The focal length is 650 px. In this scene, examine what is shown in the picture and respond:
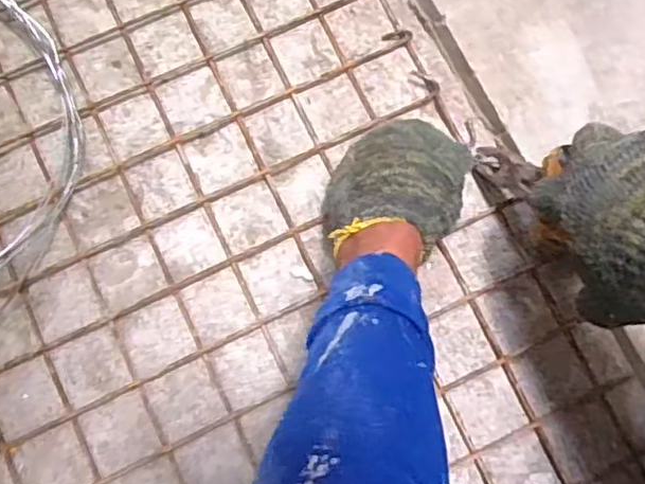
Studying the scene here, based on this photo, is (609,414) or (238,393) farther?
(609,414)

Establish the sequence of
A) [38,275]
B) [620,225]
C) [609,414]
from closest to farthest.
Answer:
[620,225]
[38,275]
[609,414]

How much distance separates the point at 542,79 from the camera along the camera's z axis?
0.573m

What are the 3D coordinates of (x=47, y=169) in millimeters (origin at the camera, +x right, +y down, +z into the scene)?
(-226, -59, 503)

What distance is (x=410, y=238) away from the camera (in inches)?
16.83

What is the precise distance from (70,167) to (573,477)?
0.475 meters

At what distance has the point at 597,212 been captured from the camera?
16.08 inches

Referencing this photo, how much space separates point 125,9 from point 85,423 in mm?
349

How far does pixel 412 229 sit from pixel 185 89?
23.7 cm

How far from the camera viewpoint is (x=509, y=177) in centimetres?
53.2

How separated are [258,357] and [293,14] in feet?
0.980

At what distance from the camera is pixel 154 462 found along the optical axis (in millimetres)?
495

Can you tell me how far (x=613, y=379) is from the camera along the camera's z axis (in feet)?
1.862

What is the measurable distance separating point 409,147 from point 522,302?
0.184m

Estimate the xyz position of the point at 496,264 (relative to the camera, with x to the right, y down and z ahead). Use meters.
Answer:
(0.141, 0.018, 0.568)

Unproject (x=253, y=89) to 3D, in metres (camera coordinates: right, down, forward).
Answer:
(-0.061, -0.132, 0.552)

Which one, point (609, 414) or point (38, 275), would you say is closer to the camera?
point (38, 275)

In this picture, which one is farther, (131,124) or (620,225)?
(131,124)

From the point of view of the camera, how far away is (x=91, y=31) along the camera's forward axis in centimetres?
53.1

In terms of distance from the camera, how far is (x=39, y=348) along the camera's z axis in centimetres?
48.2

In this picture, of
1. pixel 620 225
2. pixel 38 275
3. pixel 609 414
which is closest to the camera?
pixel 620 225

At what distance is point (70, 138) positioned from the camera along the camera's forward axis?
51.0cm

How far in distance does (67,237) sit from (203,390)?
16.4 centimetres
